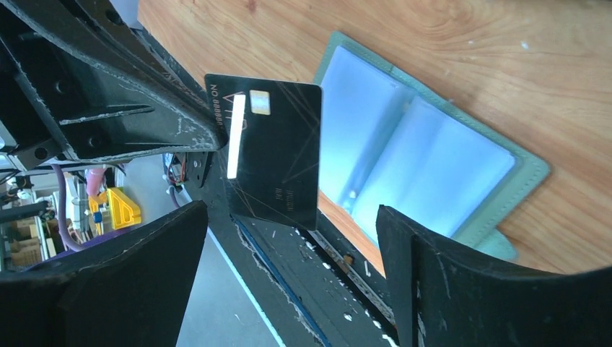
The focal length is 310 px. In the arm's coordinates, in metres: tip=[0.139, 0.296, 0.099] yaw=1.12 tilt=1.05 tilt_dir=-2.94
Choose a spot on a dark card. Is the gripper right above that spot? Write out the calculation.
Dark card: pixel (266, 110)
Spot straight below the gripper: (315, 203)
Offset right in the image ≈ -0.003 m
Offset up in the image ≈ 0.047 m
Image right, in the arm's axes = (cos(yaw), sin(yaw)) = (cos(1.12), sin(1.12)) = (0.436, 0.900)
Image up, in the arm's axes = (-sin(yaw), cos(yaw)) = (-0.900, 0.436)
Move = offset right × image right + offset up × image up = -0.003 × (0.436, 0.900) + 0.047 × (-0.900, 0.436) = (-0.044, 0.018) m
Target = tip + move = (0.139, 0.296) + (-0.044, 0.018) = (0.095, 0.314) m
Distance to move = √((-0.044)² + 0.018²) = 0.048 m
Lined up (within 0.02 m)? 0.048 ≥ 0.02, so no
